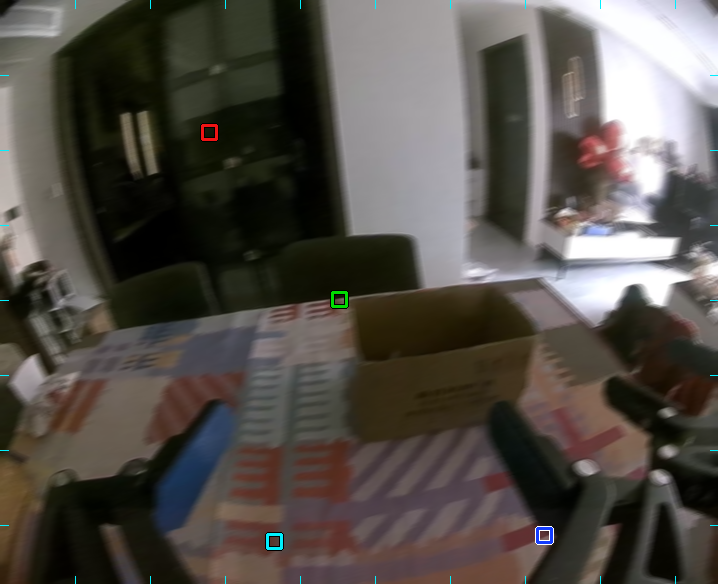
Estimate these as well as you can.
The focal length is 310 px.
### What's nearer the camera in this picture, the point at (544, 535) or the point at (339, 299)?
the point at (544, 535)

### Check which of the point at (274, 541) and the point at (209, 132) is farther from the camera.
the point at (209, 132)

